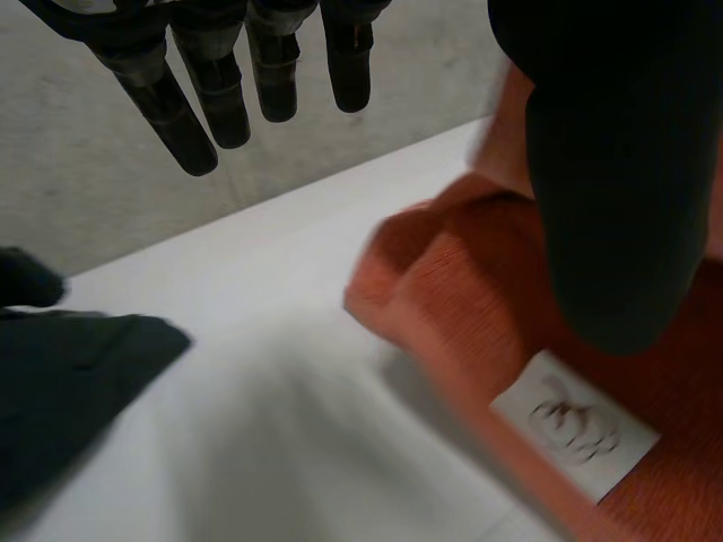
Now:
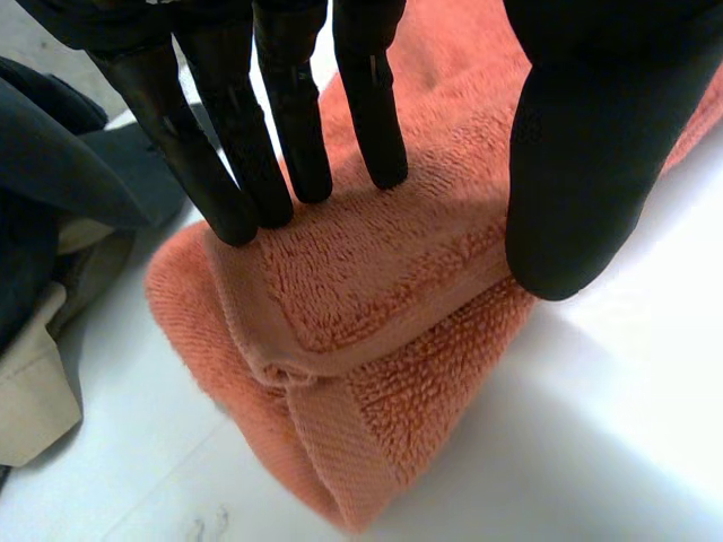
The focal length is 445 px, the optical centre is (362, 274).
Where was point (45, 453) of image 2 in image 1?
out of view
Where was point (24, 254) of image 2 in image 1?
out of view
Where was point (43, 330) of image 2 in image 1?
out of view
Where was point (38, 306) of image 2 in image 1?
out of view
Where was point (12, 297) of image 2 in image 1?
out of view
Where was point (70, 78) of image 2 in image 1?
[61, 223]
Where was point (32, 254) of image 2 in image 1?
out of view
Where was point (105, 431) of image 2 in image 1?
out of view
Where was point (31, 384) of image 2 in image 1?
out of view
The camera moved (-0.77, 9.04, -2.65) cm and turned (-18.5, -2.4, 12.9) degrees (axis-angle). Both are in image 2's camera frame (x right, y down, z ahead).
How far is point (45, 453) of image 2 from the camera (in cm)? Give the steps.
Same point in image 1: out of view, so can't triangulate
Estimated depth: about 19.7 cm
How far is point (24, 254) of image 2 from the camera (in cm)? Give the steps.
Same point in image 1: out of view, so can't triangulate
Estimated depth: about 20.9 cm
